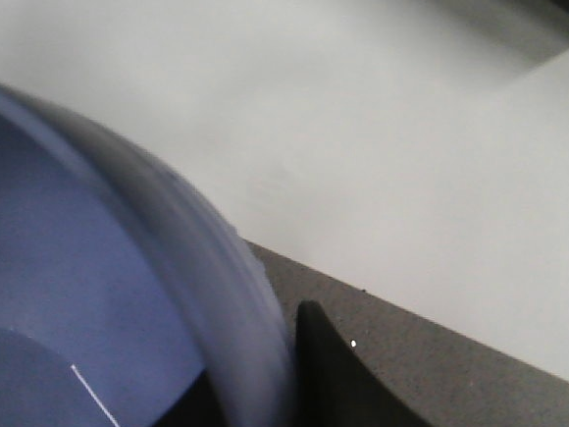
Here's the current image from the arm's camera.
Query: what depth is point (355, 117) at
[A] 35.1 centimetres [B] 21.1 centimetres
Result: A
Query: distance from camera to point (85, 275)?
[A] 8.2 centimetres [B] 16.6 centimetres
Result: B
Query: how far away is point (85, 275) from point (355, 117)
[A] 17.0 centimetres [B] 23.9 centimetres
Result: B
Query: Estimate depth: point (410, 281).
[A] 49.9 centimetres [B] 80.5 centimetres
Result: A
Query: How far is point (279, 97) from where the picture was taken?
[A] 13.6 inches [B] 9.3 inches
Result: A
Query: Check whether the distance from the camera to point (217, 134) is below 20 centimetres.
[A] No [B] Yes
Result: A
